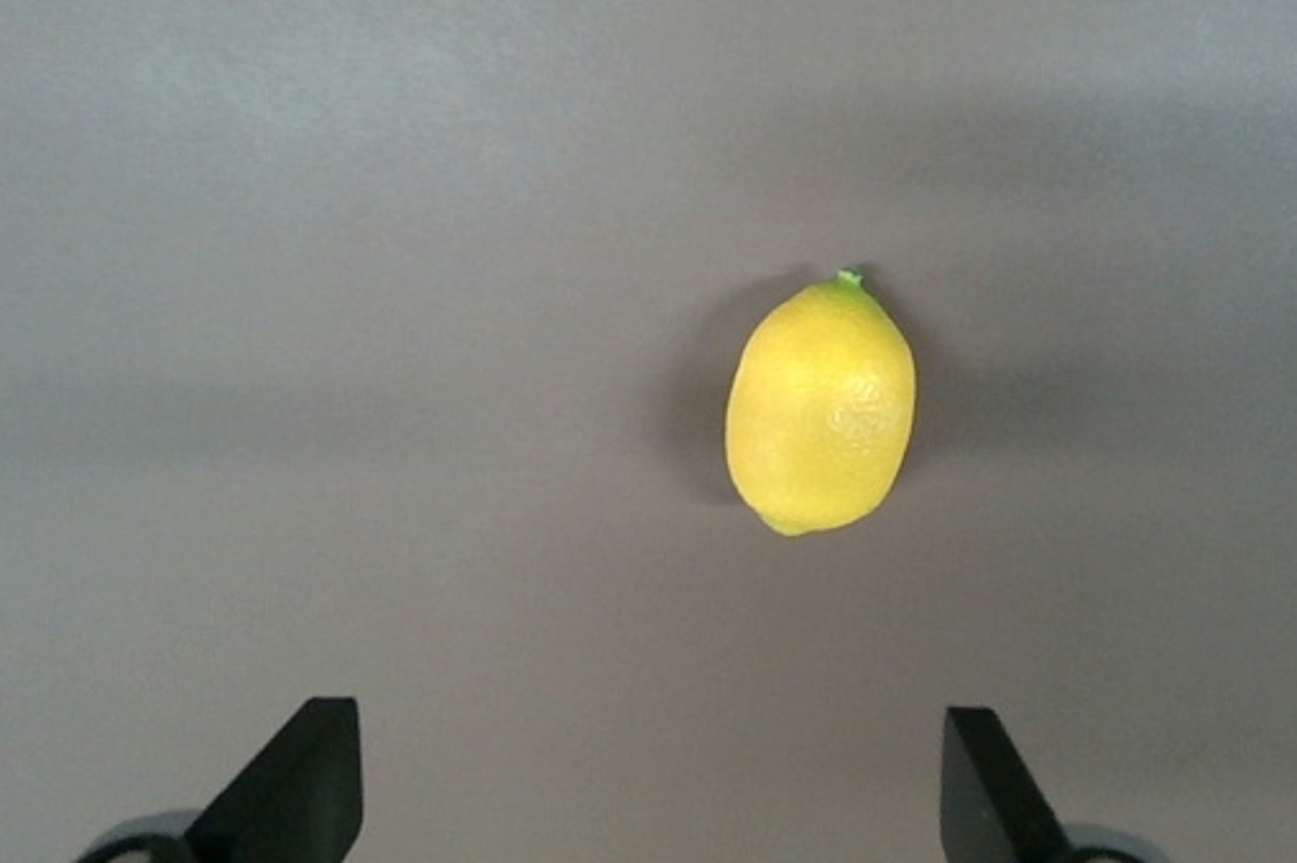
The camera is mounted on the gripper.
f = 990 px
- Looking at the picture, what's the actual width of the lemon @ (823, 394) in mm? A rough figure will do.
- About 72 mm, judging by the image.
